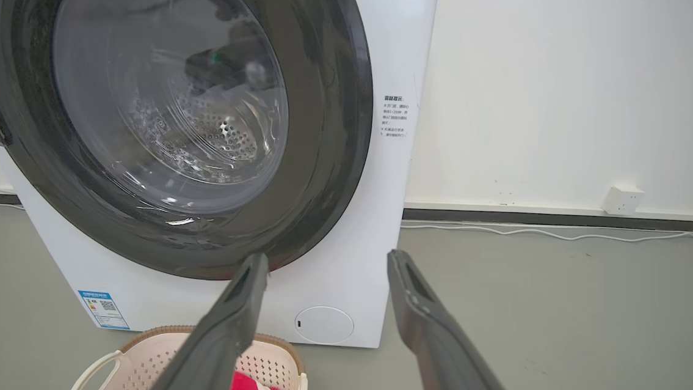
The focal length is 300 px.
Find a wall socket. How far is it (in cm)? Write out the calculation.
Location: (622, 199)
Edge pixels: (615, 215), (631, 182)
Size in pixels = sqrt((631 - 615)**2 + (215 - 182)**2) = 37 px
Real size ~ 14.2 cm
Distance = focal length * real size / size in pixels = 300 * 14.2 / 37 = 115.1 cm
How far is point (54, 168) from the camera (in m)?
0.441
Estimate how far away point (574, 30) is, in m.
0.874
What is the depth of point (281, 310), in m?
0.615
